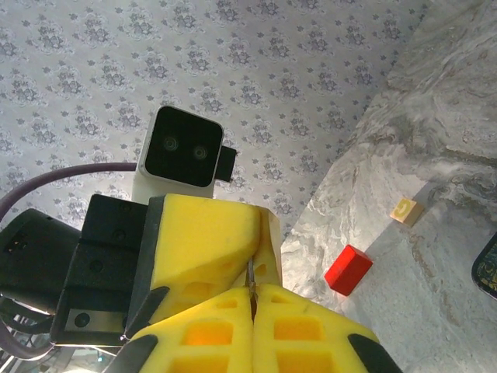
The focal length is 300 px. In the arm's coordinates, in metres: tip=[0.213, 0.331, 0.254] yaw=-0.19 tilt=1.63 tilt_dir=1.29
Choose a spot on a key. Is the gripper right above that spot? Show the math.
Key: at (251, 272)
Spot straight below the gripper: (252, 301)
Gap right in the image ~ 0.004 m
Gap up in the image ~ 0.007 m
Image right, in the arm's axes = (cos(yaw), sin(yaw)) = (cos(-0.19), sin(-0.19)) = (0.982, -0.189)
Image up, in the arm's axes = (-sin(yaw), cos(yaw)) = (0.189, 0.982)
Move = gap right * image right + gap up * image up = 0.004 * (0.982, -0.189) + 0.007 * (0.189, 0.982) = (0.005, 0.006) m
New position = tip + move = (0.213, 0.331) + (0.005, 0.006) = (0.218, 0.337) m
Distance to move = sqrt(0.005**2 + 0.006**2) = 0.008 m
Lined up (within 0.02 m)? 0.008 < 0.02, so yes
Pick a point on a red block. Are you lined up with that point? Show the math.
Red block: at (347, 270)
Spot straight below the gripper: (252, 301)
Gap right in the image ~ -0.072 m, after correcting for the viewing angle (in raw pixels, the point is right of the landing spot)
Gap up in the image ~ 0.263 m
Image right, in the arm's axes = (cos(yaw), sin(yaw)) = (cos(-0.19), sin(-0.19)) = (0.982, -0.189)
Image up, in the arm's axes = (-sin(yaw), cos(yaw)) = (0.189, 0.982)
Move = gap right * image right + gap up * image up = -0.072 * (0.982, -0.189) + 0.263 * (0.189, 0.982) = (-0.021, 0.272) m
New position = tip + move = (0.213, 0.331) + (-0.021, 0.272) = (0.192, 0.603) m
Distance to move = sqrt((-0.021)**2 + 0.272**2) = 0.273 m
Lined up (within 0.02 m)? 0.273 >= 0.02, so no
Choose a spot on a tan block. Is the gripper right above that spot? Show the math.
Tan block: at (404, 210)
Spot straight below the gripper: (252, 301)
Gap right in the image ~ 0.033 m
Gap up in the image ~ 0.269 m
Image right, in the arm's axes = (cos(yaw), sin(yaw)) = (cos(-0.19), sin(-0.19)) = (0.982, -0.189)
Image up, in the arm's axes = (-sin(yaw), cos(yaw)) = (0.189, 0.982)
Move = gap right * image right + gap up * image up = 0.033 * (0.982, -0.189) + 0.269 * (0.189, 0.982) = (0.083, 0.258) m
New position = tip + move = (0.213, 0.331) + (0.083, 0.258) = (0.296, 0.589) m
Distance to move = sqrt(0.083**2 + 0.258**2) = 0.271 m
Lined up (within 0.02 m)? 0.271 >= 0.02, so no
